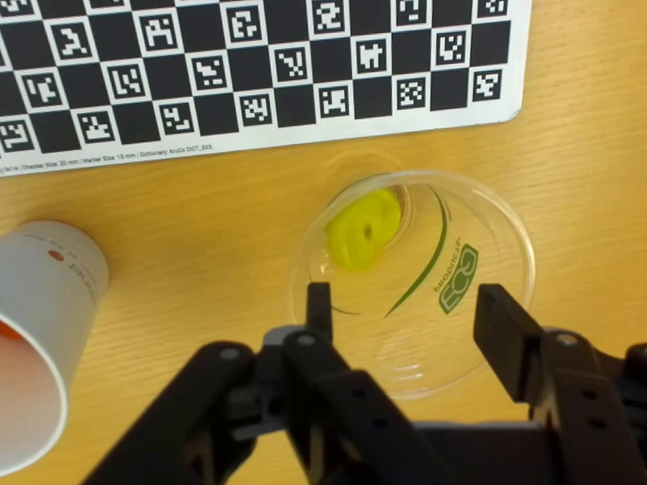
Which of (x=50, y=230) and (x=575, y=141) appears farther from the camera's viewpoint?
(x=575, y=141)

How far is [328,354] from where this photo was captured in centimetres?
11.8

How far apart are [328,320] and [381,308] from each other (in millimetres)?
181

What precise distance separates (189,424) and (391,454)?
0.039 metres

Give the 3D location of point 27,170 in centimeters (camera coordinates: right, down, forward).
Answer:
(-15.2, -3.7, 25.2)

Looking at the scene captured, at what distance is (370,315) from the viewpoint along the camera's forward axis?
1.033 ft

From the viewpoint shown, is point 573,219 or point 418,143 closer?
point 418,143

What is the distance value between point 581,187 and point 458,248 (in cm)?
8.0

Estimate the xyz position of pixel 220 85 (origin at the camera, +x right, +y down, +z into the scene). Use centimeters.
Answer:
(-5.1, -7.7, 24.4)

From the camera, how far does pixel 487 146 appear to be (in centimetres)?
28.0

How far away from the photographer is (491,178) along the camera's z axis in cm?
28.8

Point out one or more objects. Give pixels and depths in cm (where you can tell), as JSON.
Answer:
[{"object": "white cup", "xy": [65, 290], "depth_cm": 21.9}, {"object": "clear cup", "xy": [459, 279]}, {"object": "yellow rings", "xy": [363, 230]}, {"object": "checkered board", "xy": [220, 114], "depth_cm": 25.0}]

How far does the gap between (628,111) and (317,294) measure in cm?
23.3

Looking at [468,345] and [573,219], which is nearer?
[573,219]

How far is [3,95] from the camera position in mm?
235

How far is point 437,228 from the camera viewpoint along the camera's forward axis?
0.295m

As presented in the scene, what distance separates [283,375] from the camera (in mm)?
117

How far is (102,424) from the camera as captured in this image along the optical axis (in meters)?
0.326
